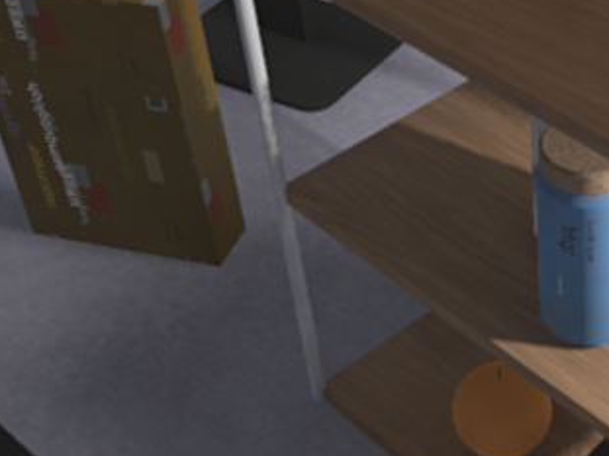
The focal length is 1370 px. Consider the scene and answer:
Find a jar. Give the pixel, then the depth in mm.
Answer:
(590, 243), 711 mm

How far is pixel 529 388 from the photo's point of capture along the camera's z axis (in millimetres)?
929

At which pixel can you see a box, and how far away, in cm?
[102,100], 110.4 cm

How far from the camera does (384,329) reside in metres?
1.094

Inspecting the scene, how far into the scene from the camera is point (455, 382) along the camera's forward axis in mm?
1023

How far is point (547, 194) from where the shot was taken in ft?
2.324

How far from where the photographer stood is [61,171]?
1.178 meters

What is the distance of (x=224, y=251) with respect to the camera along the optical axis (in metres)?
1.181

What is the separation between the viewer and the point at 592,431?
0.967 meters
